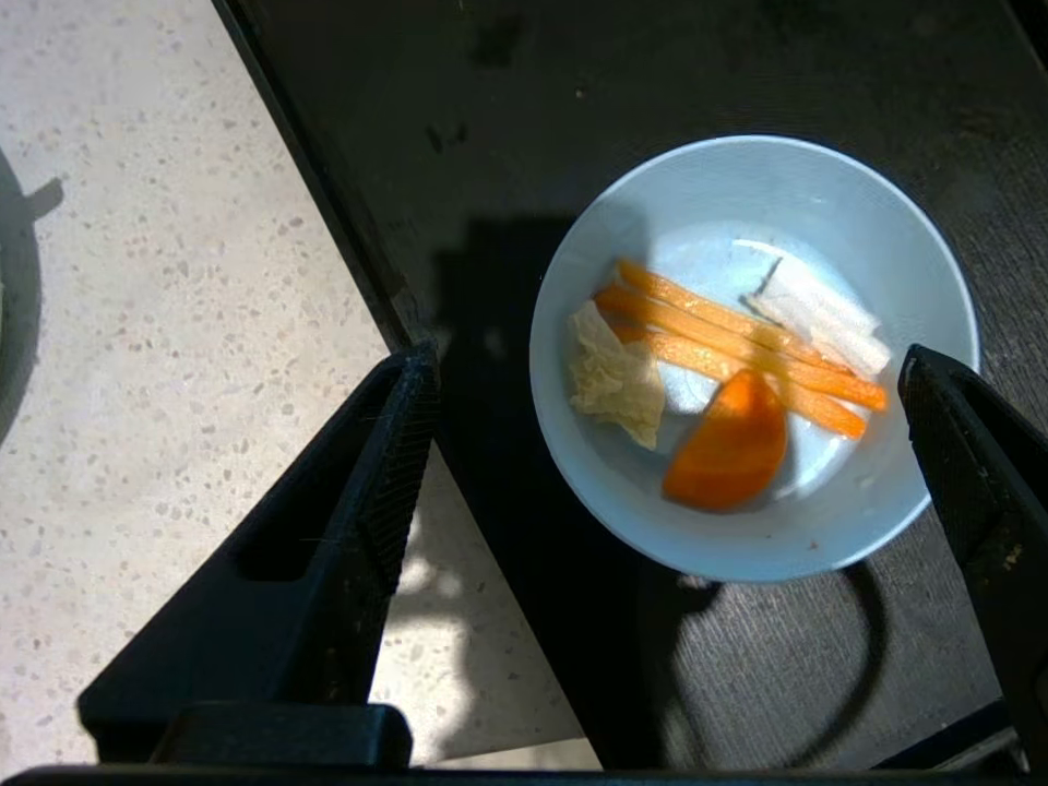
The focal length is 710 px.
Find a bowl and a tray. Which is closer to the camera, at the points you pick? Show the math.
Bowl: pixel (735, 203), depth ≈ 21.9 cm
Tray: pixel (467, 110), depth ≈ 24.3 cm
Comparison: 21.9 < 24.3
Closer: bowl
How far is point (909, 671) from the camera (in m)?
0.24
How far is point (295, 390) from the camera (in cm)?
24.5
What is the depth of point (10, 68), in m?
0.24
